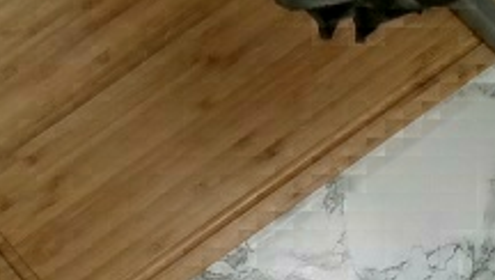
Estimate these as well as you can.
[request] Checking: how far is the surface at x=177, y=90 from my camera right now? Use cm. Roughly is fine. Digits only.
[reply] 47
[request] How much distance separates the camera from the surface at x=431, y=143? Use cm. Roughly is fine. Digits only.
[reply] 47
[request] What depth would a depth sensor at the camera report for the surface at x=70, y=102? Use cm. Roughly is fine. Digits only.
[reply] 47
[request] The surface at x=30, y=106 — depth? Use cm. Roughly is fine. Digits only.
[reply] 48
